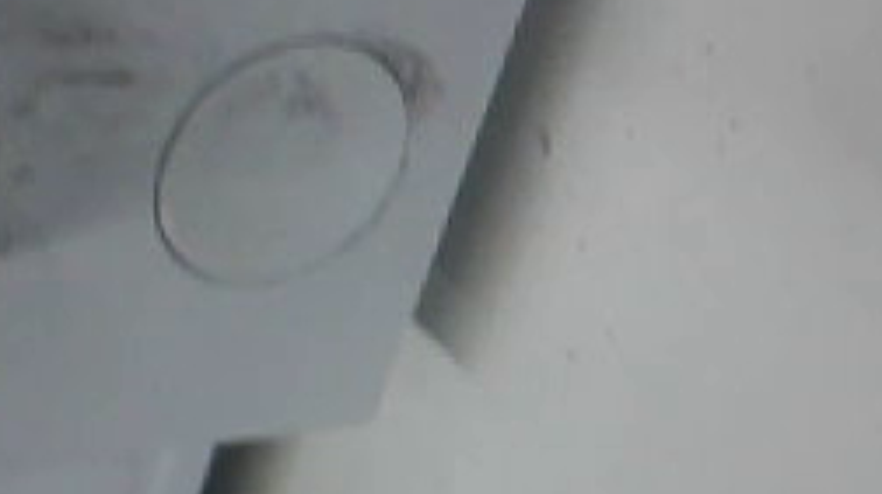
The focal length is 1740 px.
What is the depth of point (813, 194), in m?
0.203
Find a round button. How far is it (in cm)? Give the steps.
Location: (281, 166)
Opposite edges: (184, 261), (382, 63)
Apparent size = √((382 − 184)² + (261 − 63)²) = 280 px
Real size ≈ 3.4 cm
Distance = focal length × real size / apparent size = 1740 × 3.4 / 280 = 21.1 cm
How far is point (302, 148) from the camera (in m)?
0.214
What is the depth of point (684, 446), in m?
0.224
